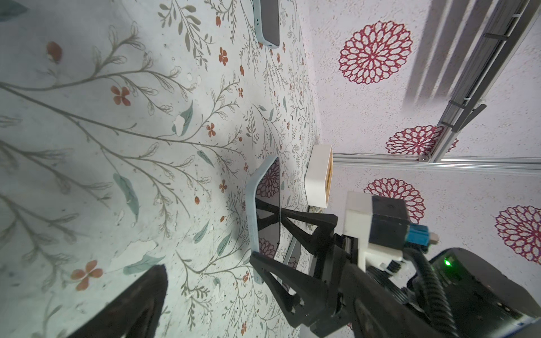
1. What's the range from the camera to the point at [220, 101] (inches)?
8.3 in
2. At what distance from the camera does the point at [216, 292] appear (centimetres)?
22.1 cm
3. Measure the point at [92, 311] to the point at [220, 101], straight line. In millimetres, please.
188 mm
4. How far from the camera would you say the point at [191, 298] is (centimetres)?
18.6 cm
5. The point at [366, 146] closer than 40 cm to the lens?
no
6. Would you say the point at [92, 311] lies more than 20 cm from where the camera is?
no
